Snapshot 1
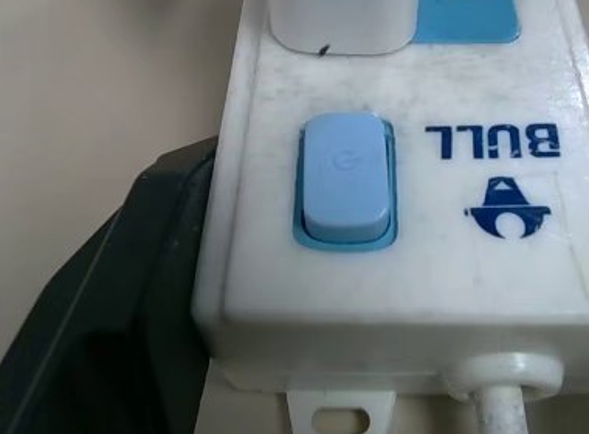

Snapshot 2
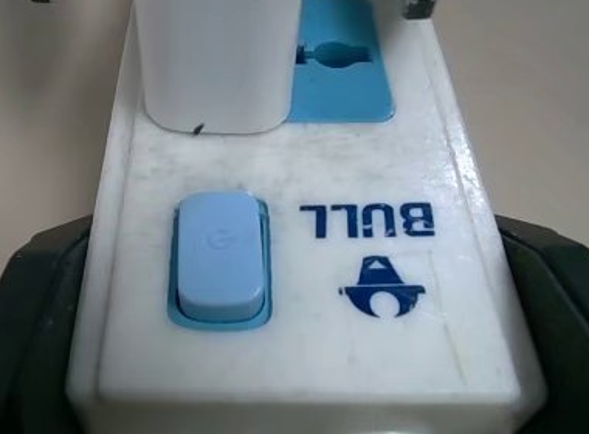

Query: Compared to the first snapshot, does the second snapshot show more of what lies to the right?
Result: yes
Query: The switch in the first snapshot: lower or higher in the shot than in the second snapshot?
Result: higher
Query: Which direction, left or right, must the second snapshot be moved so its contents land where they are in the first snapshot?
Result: right
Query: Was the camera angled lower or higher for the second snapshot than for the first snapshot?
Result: higher
